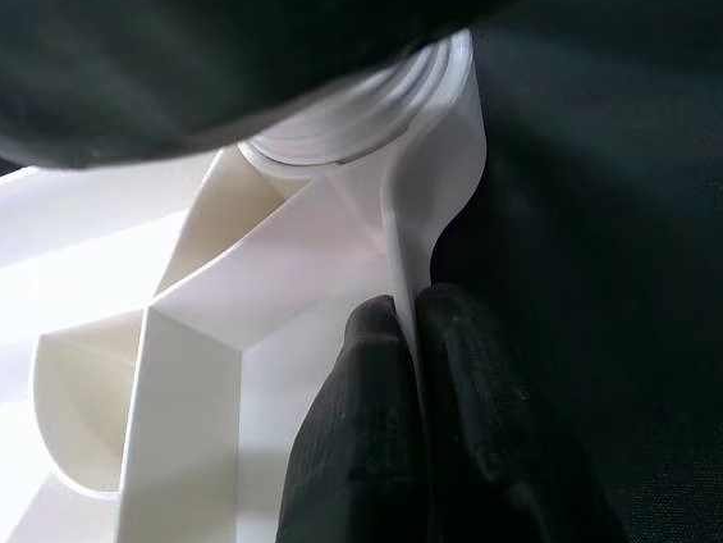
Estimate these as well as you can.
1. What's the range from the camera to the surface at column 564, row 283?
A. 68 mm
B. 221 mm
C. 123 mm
C
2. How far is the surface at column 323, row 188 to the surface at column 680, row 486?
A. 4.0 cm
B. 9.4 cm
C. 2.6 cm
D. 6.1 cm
B
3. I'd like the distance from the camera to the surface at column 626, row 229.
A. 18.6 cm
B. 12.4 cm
B
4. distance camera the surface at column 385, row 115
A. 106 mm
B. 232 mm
A
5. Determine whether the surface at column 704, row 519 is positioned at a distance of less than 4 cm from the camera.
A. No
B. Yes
A
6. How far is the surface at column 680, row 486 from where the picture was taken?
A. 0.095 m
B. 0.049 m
A
